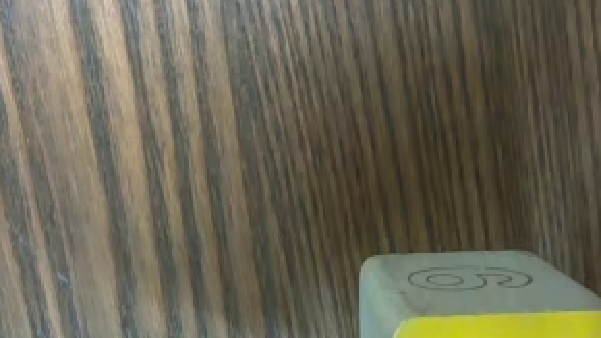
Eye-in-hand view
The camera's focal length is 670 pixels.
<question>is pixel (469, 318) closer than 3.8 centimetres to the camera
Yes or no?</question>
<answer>no</answer>
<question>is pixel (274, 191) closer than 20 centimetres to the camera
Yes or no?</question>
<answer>yes</answer>
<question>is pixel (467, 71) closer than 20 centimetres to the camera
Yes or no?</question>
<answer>yes</answer>
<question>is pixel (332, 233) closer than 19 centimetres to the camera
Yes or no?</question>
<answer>yes</answer>
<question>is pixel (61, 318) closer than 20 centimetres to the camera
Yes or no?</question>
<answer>yes</answer>
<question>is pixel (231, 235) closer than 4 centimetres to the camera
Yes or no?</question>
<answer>no</answer>
